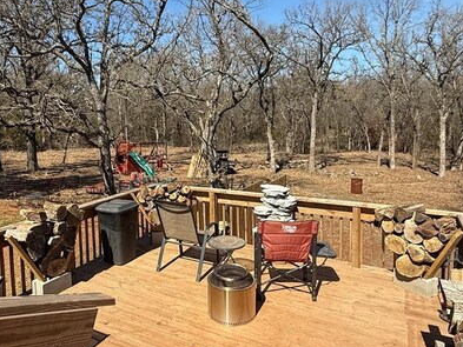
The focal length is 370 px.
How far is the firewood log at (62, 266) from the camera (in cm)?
391.0
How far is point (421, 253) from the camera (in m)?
3.785
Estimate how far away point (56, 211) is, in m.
3.863
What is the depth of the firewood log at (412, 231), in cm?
387.7
